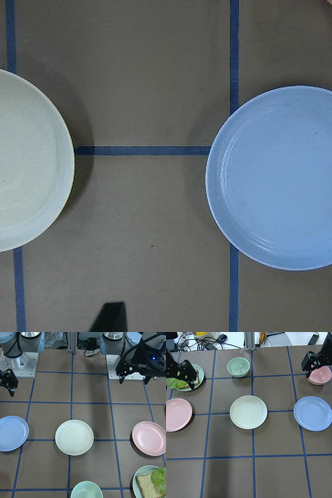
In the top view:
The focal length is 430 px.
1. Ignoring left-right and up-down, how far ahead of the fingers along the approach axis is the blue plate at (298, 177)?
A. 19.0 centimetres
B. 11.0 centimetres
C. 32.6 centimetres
C. 32.6 centimetres
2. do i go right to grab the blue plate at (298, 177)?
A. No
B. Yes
B. Yes
